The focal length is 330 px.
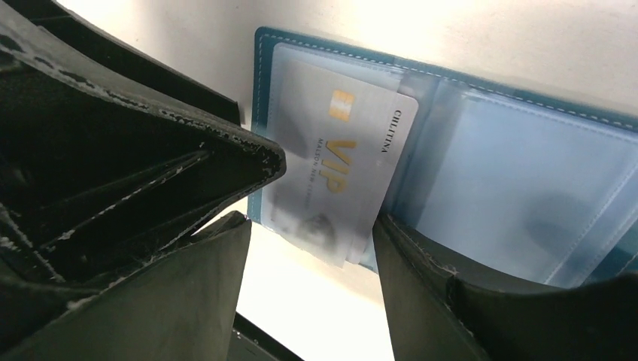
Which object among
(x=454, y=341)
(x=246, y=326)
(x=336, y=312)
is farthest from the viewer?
(x=246, y=326)

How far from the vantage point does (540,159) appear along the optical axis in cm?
11.1

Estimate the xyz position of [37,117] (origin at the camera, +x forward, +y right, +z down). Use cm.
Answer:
(7.5, -6.5, -1.4)

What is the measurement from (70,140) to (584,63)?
149 millimetres

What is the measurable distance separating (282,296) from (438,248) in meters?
0.146

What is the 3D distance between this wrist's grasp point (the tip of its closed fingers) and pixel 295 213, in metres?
0.015

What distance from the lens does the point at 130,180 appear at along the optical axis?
9.3 centimetres

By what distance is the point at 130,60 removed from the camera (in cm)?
12.4

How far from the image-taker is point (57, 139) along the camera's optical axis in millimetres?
79

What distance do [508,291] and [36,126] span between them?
0.109m

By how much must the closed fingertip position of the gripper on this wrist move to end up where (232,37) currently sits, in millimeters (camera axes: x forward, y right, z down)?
(0, -36, -84)

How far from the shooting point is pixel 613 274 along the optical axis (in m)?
0.113

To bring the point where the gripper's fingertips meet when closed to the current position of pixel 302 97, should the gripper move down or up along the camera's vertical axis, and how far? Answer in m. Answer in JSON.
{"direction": "up", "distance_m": 0.053}

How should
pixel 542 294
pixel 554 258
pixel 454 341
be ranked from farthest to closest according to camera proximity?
pixel 554 258 → pixel 454 341 → pixel 542 294

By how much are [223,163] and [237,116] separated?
55mm

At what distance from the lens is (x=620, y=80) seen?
0.098 meters

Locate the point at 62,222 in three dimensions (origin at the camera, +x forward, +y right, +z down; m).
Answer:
(0.080, -0.063, 0.011)

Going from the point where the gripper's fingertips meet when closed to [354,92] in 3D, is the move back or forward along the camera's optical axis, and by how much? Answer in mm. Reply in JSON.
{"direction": "back", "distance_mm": 23}

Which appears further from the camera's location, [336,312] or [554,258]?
[336,312]

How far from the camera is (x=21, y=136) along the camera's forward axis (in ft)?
0.245

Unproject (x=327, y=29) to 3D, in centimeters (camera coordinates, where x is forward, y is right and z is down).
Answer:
(12.9, 0.4, -6.0)

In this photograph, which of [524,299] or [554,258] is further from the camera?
[554,258]

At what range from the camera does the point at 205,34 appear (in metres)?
0.156

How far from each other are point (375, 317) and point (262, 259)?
0.077 metres

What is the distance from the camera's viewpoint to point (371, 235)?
151 mm

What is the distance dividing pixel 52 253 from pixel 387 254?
0.105 m

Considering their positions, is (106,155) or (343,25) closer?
(106,155)
